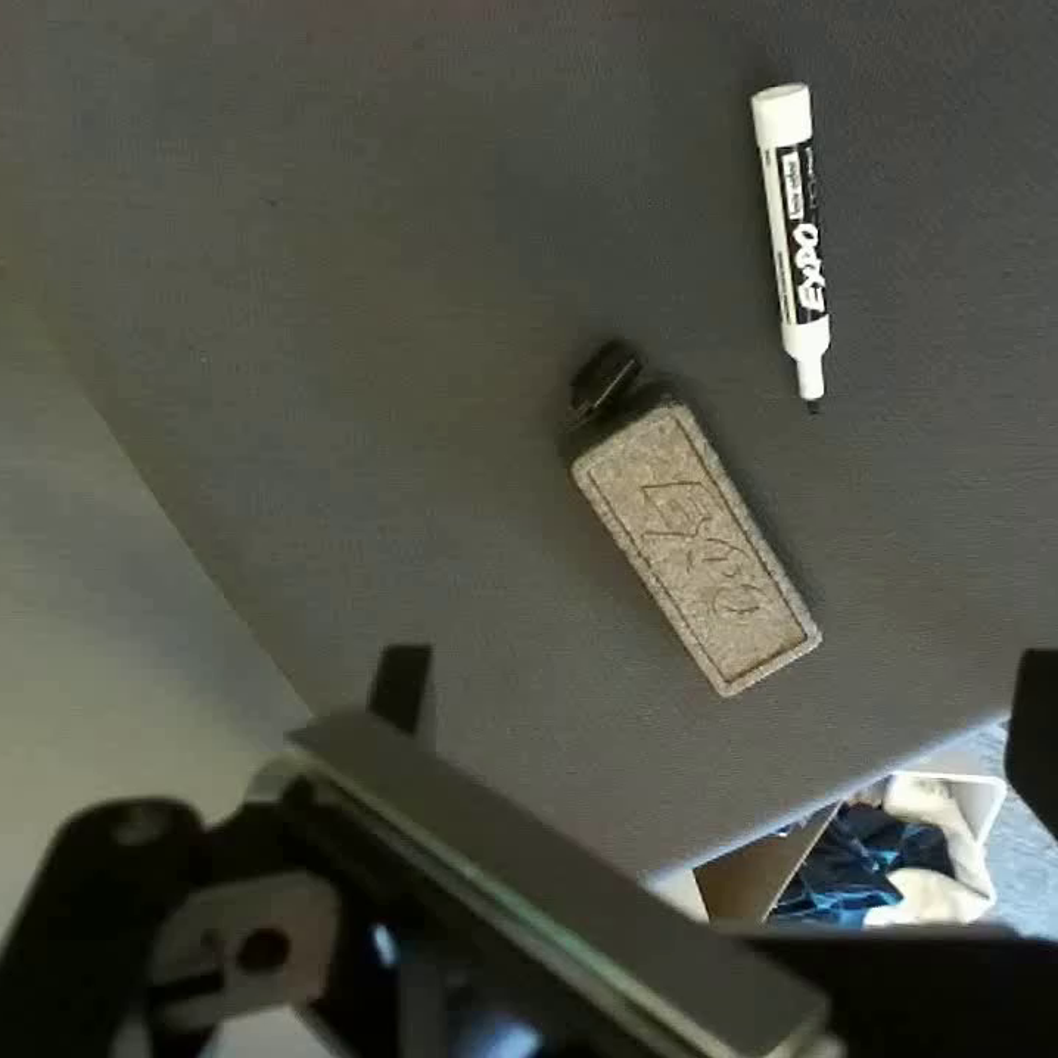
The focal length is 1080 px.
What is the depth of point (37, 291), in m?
0.38
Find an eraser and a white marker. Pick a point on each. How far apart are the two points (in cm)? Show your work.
Eraser: pixel (700, 548), depth ≈ 41.1 cm
White marker: pixel (793, 240), depth ≈ 37.5 cm
Gap in the image plane ≈ 11.0 cm
Depth gap = 41.1 − 37.5 = 3.6 cm
Distance = √(gap in the image plane² + depth gap²) = √(11.0² + 3.6²) = 11.6 cm
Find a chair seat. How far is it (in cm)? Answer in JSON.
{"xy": [401, 218], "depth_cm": 37.6}
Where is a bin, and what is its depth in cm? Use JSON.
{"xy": [985, 805], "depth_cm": 118.4}
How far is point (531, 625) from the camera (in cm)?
46.0
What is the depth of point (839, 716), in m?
0.49
